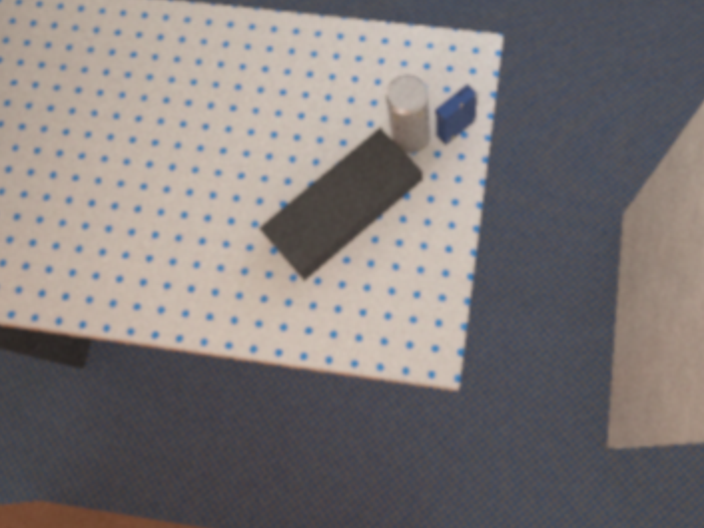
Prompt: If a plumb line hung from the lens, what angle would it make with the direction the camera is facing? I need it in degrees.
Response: 15

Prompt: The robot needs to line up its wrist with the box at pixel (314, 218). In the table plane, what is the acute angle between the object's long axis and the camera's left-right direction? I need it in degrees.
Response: 40

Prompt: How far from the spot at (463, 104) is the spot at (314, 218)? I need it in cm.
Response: 23.9

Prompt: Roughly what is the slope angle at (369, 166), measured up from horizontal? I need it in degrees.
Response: 0

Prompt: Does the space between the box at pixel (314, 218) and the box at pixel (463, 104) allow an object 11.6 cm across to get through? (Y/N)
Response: N.

